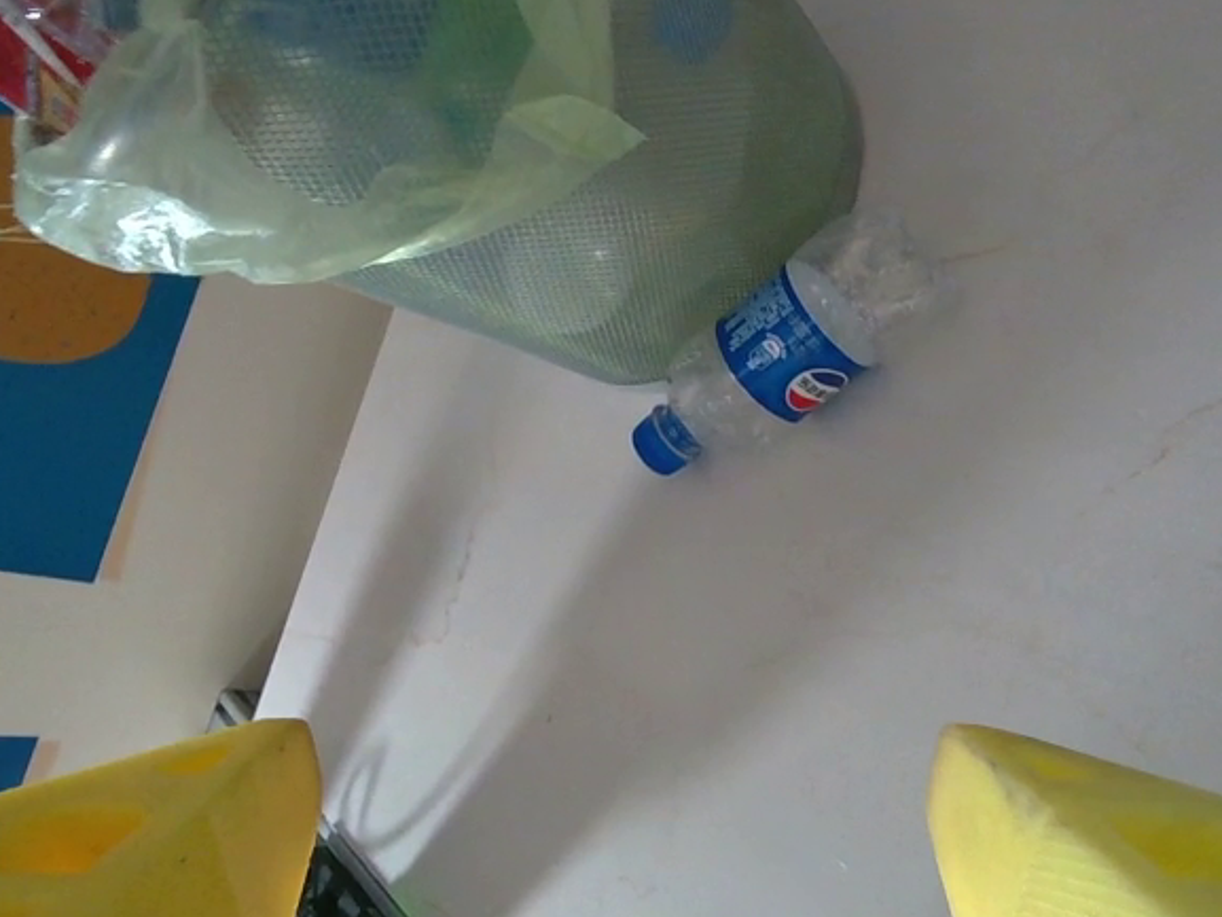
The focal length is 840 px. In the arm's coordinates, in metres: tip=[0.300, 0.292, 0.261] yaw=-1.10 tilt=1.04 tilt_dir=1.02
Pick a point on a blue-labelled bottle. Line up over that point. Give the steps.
Blue-labelled bottle: at (824, 318)
Going straight down, the gripper lands at: (1124, 774)
Offset right in the image ≈ -0.063 m
Offset up in the image ≈ 0.168 m
Image right, in the arm's axes = (cos(yaw), sin(yaw)) = (cos(-1.10), sin(-1.10)) = (0.454, -0.891)
Image up, in the arm's axes = (-sin(yaw), cos(yaw)) = (0.891, 0.454)
Move = offset right × image right + offset up × image up = -0.063 × (0.454, -0.891) + 0.168 × (0.891, 0.454) = (0.121, 0.132) m
New position = tip + move = (0.300, 0.292) + (0.121, 0.132) = (0.421, 0.424) m
Length of the move = √(0.121² + 0.132²) = 0.179 m
Lined up before moving (within 0.02 m)? 0.179 ≥ 0.02, so no
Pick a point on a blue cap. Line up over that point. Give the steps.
Blue cap: at (666, 445)
Going straight down, the gripper lands at: (1124, 774)
Offset right in the image ≈ -0.159 m
Offset up in the image ≈ 0.145 m
Image right, in the arm's axes = (cos(yaw), sin(yaw)) = (cos(-1.10), sin(-1.10)) = (0.454, -0.891)
Image up, in the arm's axes = (-sin(yaw), cos(yaw)) = (0.891, 0.454)
Move = offset right × image right + offset up × image up = -0.159 × (0.454, -0.891) + 0.145 × (0.891, 0.454) = (0.057, 0.207) m
New position = tip + move = (0.300, 0.292) + (0.057, 0.207) = (0.357, 0.499) m
Length of the move = √(0.057² + 0.207²) = 0.215 m
Lined up before moving (within 0.02 m)? 0.215 ≥ 0.02, so no
